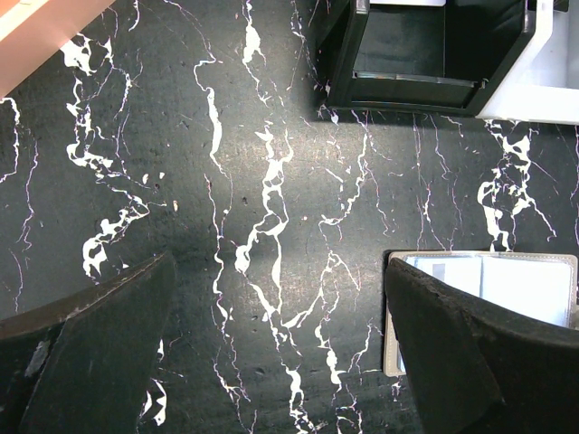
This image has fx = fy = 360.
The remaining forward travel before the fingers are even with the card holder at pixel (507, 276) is 2.8 inches.
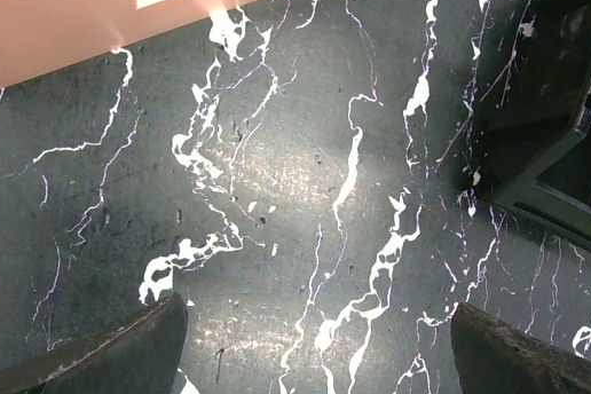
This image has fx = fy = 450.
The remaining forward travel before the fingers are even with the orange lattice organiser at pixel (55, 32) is 4.1 inches.
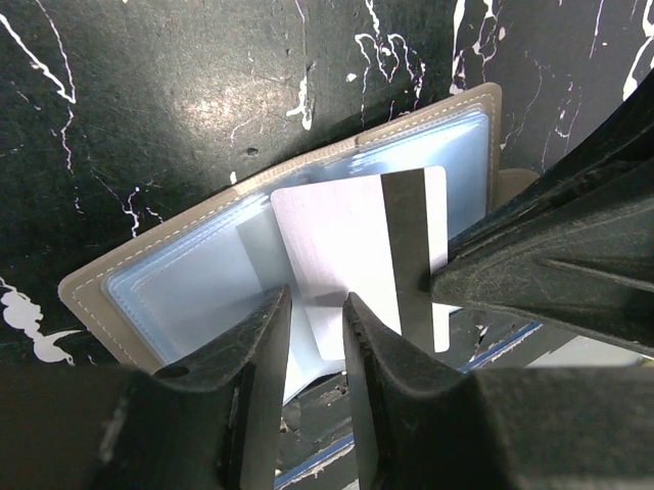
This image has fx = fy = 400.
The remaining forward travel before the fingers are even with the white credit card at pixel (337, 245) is 0.3 inches.
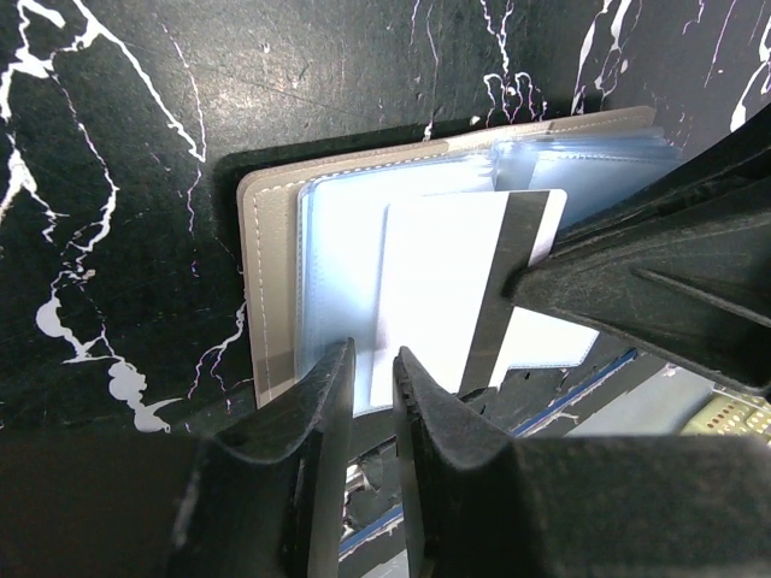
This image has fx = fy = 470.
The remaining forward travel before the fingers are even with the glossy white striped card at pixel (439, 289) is 0.5 inches.
